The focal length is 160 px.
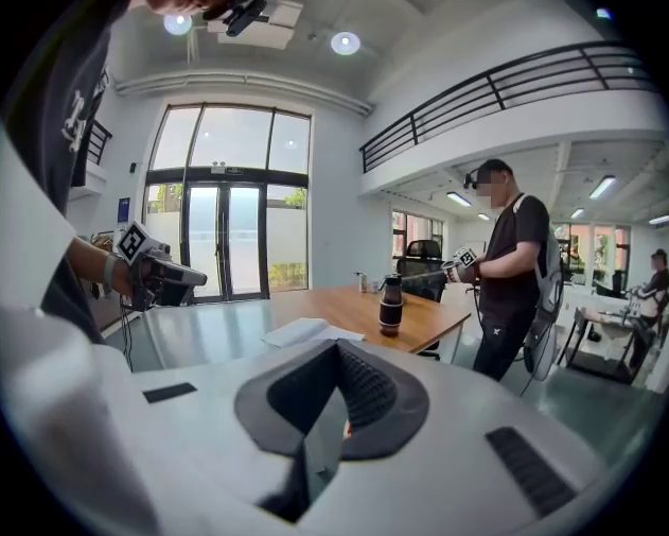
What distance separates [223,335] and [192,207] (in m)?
2.575

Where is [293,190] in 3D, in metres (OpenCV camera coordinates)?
(-0.947, -1.758, 3.364)

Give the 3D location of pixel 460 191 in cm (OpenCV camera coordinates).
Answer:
(292.1, -175.0, 289.6)

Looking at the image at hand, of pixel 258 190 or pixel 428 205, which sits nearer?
pixel 258 190

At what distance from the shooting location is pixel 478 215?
3.939 metres

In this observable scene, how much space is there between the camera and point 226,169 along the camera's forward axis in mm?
2609

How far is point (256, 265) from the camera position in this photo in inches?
126.88

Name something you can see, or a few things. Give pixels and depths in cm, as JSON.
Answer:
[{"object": "book", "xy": [307, 331], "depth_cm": 64.4}]

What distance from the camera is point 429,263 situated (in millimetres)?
1432

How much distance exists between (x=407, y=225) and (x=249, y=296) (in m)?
5.063

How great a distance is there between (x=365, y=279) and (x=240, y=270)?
2.858 meters

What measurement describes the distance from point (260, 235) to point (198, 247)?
130.4 cm

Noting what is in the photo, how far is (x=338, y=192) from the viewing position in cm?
348.3

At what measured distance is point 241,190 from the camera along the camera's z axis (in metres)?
2.868

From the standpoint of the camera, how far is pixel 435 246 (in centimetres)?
138.9

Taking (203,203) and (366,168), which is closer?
(203,203)

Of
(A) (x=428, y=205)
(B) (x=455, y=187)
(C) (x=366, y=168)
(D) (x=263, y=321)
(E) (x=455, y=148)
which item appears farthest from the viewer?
(A) (x=428, y=205)

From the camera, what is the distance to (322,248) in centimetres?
350.2
